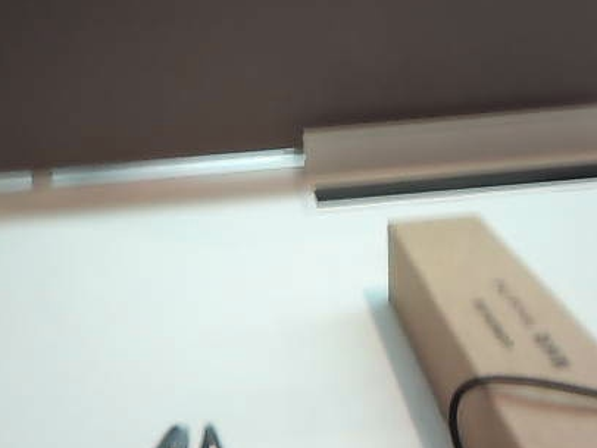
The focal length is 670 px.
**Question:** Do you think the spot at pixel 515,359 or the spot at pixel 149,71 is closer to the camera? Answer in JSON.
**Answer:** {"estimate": "spot at pixel 515,359"}

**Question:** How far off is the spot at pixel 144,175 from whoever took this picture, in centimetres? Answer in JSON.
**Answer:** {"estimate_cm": 80.5}

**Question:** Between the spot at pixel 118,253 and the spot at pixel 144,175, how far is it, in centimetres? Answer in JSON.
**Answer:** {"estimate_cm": 21.6}

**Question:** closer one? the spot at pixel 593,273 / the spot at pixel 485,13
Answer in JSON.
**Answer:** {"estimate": "spot at pixel 593,273"}

